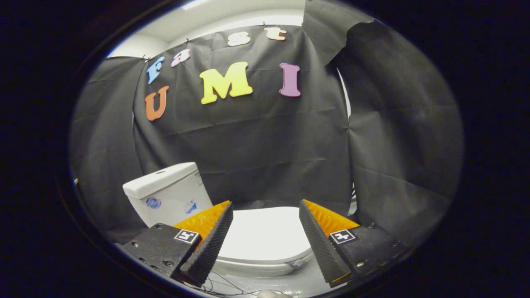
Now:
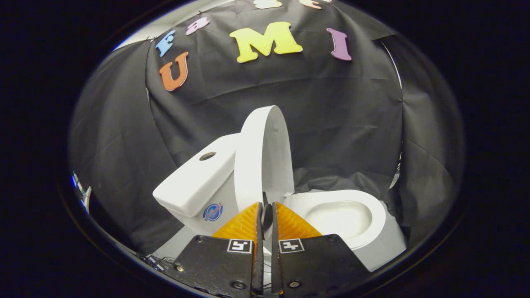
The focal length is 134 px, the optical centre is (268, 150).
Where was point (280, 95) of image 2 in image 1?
[233, 135]
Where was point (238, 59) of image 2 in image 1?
[202, 101]
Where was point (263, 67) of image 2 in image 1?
[220, 108]
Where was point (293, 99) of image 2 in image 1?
[243, 138]
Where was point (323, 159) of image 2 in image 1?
[276, 193]
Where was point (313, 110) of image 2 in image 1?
[261, 147]
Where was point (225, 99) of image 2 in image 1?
[190, 136]
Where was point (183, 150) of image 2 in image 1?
hidden
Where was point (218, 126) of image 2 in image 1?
[183, 158]
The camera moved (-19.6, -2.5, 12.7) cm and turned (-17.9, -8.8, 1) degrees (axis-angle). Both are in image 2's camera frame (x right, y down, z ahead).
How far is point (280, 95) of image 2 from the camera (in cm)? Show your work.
Same point in image 1: (233, 135)
Lens distortion: too large to triangulate
Depth by eye ≈ 76.0 cm
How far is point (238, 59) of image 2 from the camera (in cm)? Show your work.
Same point in image 1: (202, 101)
Lens distortion: too large to triangulate
Depth by eye ≈ 62.5 cm
